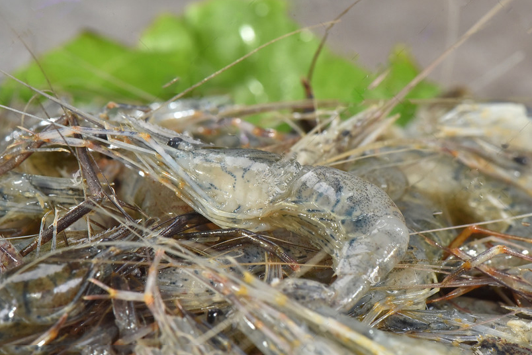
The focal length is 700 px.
| the raw shrimp at (280, 203) z-depth | 8.3 centimeters |
